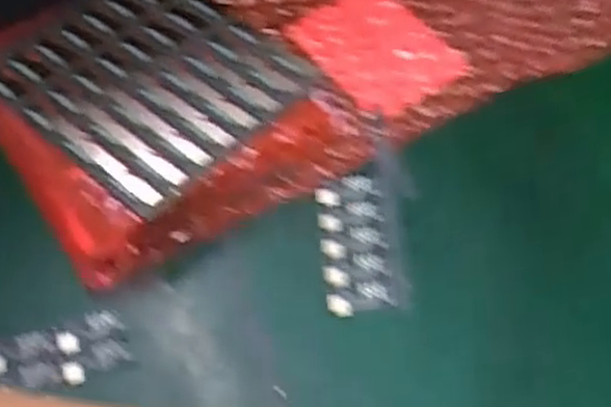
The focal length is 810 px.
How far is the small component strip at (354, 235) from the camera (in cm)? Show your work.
Opposite edges: (346, 176), (369, 311)
Real size ≈ 5.4 cm
Apparent size = √((369 − 346)² + (311 − 176)²) = 137 px
Depth = focal length × real size / apparent size = 810 × 5.4 / 137 = 31.9 cm
